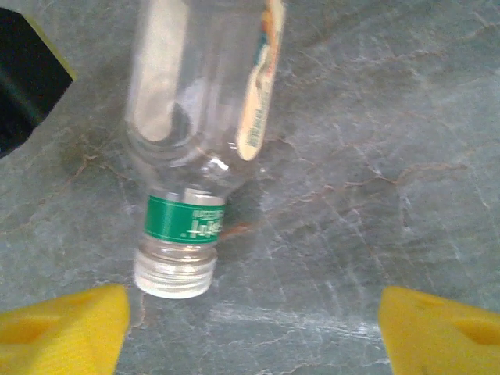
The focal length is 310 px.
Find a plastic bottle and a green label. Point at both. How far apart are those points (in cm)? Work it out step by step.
Plastic bottle: at (201, 82), depth ≈ 14.9 cm
Green label: at (174, 222), depth ≈ 14.6 cm
Offset in the image plane ≈ 6.9 cm
Depth offset = 14.9 - 14.6 = 0.3 cm
Total distance = √(offset in the image plane² + depth offset²) = √(6.9² + 0.3²) = 6.9 cm
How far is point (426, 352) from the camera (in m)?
0.07
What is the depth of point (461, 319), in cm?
7.0
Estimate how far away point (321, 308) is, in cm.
16.2
